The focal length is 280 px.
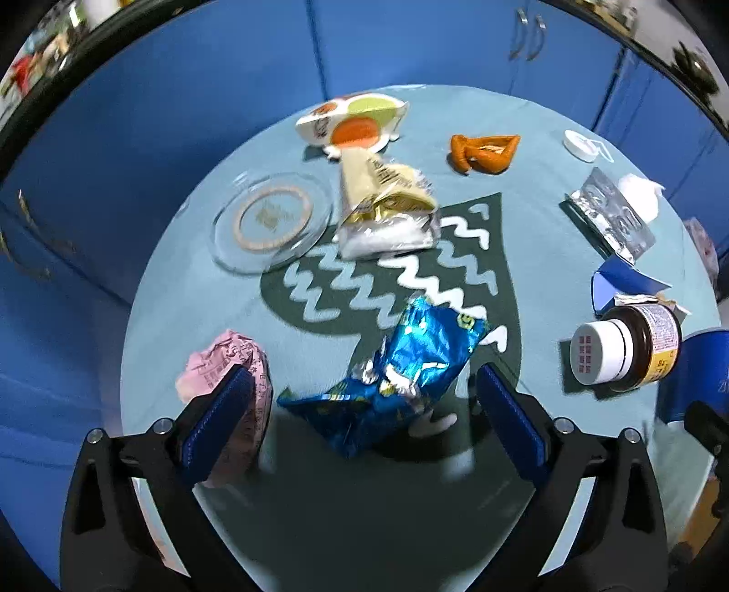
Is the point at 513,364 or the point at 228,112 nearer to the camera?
the point at 513,364

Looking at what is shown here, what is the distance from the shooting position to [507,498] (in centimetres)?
9.3

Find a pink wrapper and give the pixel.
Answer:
(223, 364)

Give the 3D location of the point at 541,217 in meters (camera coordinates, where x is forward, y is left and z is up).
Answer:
(0.158, -0.120, 0.052)

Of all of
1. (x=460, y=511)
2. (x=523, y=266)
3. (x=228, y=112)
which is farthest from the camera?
(x=228, y=112)

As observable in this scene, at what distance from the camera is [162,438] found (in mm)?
56

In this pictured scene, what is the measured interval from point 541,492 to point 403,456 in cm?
7.6

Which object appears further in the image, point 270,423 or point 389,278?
point 389,278

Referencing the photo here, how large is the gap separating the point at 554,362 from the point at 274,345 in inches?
5.70

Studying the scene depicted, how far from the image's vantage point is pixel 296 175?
190mm

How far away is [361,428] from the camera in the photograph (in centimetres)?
10.2

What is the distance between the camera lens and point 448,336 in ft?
0.360

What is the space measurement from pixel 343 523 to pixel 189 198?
0.254 m

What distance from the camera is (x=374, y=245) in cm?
14.6

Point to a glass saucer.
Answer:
[274, 219]

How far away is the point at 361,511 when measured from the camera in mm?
98

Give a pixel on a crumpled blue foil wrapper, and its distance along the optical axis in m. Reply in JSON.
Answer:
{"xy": [410, 364], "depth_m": 0.104}

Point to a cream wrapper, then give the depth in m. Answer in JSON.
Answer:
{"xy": [387, 205], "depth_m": 0.139}

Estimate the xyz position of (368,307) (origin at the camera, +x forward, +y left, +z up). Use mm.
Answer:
(141, -3, -7)

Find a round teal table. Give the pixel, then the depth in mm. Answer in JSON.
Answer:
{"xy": [538, 137], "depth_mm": 201}

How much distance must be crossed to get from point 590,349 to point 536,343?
32 millimetres

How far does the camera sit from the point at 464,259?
5.84 inches
